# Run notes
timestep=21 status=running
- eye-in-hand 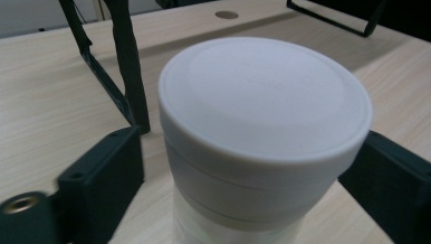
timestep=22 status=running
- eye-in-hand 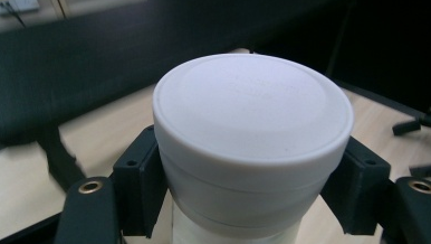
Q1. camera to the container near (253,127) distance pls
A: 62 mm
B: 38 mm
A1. A

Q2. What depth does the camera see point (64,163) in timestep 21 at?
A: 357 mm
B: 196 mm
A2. B

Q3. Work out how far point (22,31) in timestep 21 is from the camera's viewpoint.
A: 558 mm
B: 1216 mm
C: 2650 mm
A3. B

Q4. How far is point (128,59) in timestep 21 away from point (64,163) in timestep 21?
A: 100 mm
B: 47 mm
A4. A

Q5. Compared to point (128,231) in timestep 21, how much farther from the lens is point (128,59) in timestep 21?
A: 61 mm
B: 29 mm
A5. B

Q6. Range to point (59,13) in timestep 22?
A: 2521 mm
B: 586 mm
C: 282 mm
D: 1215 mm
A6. D

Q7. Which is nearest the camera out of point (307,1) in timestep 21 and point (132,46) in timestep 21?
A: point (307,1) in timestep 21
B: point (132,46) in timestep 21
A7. B

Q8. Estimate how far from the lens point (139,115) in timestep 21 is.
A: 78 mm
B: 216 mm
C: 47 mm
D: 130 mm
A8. B

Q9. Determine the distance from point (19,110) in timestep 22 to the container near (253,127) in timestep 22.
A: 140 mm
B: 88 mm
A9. A

